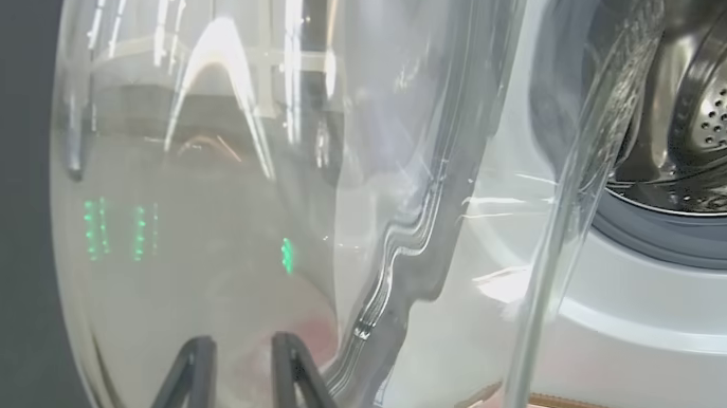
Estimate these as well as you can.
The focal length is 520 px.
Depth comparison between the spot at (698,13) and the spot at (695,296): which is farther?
The spot at (698,13).
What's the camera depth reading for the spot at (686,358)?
About 50.8 cm.
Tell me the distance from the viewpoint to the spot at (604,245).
About 48.5 cm.
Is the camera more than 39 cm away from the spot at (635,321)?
Yes.
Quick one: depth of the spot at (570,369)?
About 53.7 cm.
